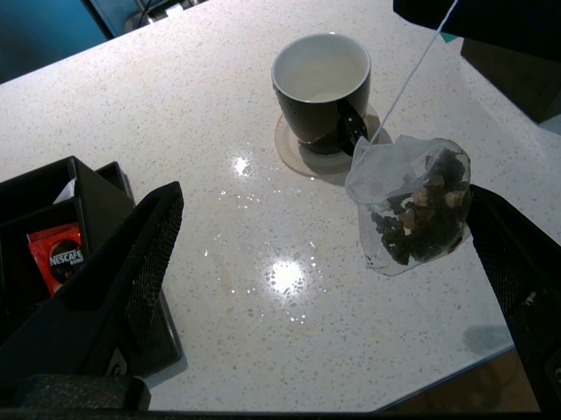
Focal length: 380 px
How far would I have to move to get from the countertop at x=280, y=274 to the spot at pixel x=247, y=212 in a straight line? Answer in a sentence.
The direct distance between the countertop at x=280, y=274 and the spot at pixel x=247, y=212 works out to 7.8 centimetres.
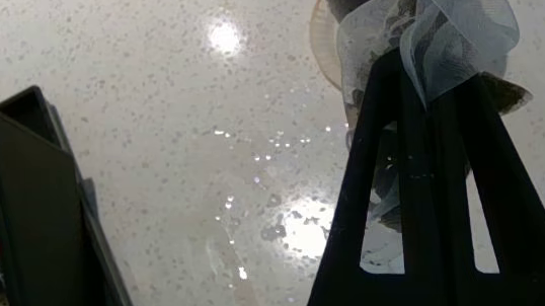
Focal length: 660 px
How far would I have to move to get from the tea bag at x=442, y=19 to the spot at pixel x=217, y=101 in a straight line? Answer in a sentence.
The direct distance between the tea bag at x=442, y=19 and the spot at pixel x=217, y=101 works out to 32.7 centimetres.
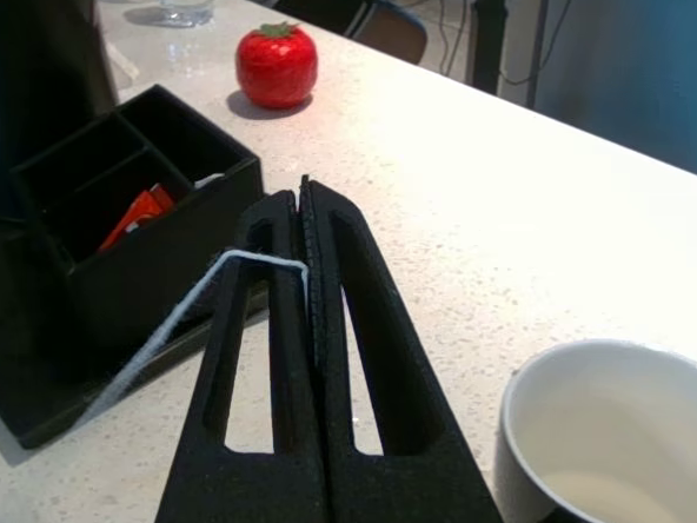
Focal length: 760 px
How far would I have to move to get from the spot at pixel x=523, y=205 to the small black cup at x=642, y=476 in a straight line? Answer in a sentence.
The direct distance between the spot at pixel x=523, y=205 and the small black cup at x=642, y=476 works out to 27.4 centimetres.
